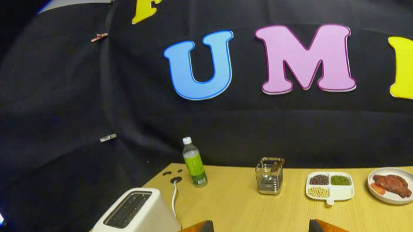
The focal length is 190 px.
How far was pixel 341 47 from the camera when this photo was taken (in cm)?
51.0

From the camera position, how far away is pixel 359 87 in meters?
0.507

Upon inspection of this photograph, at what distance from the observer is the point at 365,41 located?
0.458 metres

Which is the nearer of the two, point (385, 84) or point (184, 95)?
point (385, 84)

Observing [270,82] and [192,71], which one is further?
[192,71]

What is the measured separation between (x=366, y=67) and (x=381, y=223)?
1.923ft

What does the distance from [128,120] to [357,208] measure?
3.856ft

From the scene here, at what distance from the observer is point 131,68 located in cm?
98.9

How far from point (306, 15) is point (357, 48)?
0.756 feet

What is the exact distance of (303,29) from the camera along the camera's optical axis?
0.561m

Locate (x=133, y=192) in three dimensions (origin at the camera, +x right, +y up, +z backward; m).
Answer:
(-0.213, -0.217, -0.461)

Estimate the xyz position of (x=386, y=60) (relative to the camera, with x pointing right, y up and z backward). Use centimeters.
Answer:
(59.5, 27.7, -43.3)

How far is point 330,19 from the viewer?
1.651 feet

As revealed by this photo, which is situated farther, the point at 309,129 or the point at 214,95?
the point at 214,95

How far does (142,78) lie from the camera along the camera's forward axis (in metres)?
0.964

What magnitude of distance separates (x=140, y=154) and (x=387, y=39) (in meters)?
1.369

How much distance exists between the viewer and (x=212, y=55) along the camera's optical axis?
0.749 metres
